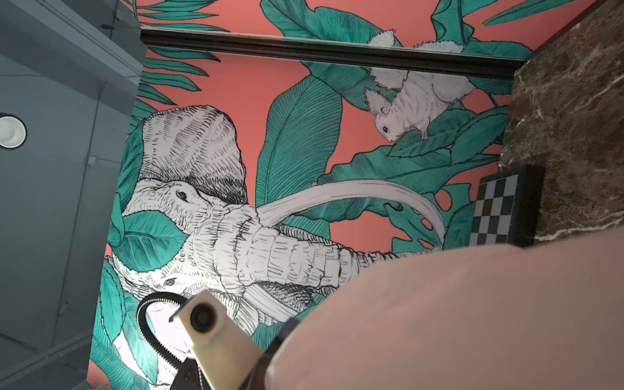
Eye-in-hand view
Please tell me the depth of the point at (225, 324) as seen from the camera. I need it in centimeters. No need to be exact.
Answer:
22
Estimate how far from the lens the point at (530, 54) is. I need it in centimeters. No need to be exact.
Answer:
64
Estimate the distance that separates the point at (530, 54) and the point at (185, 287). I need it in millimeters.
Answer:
923
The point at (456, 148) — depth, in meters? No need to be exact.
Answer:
0.70
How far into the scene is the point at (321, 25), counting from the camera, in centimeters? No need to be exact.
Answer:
66
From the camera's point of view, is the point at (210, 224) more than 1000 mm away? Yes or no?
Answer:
No.
